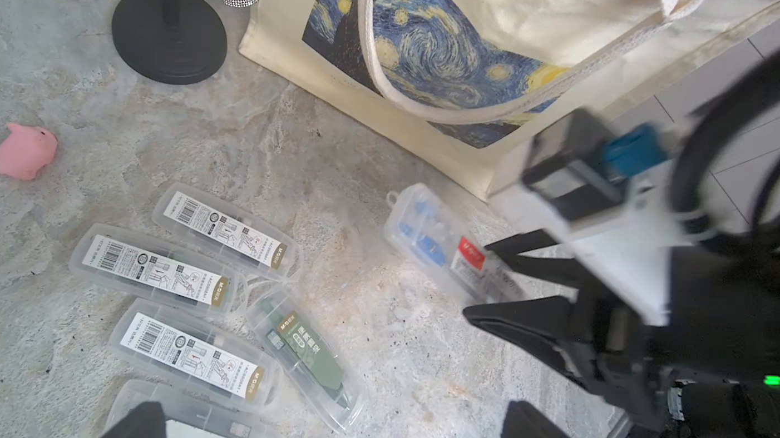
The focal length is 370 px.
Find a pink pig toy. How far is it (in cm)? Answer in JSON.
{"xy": [24, 153], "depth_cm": 29.7}
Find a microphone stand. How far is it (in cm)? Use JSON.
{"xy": [169, 33], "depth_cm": 38.4}
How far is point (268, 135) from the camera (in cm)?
39.8
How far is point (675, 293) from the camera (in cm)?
18.3
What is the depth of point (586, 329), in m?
0.20
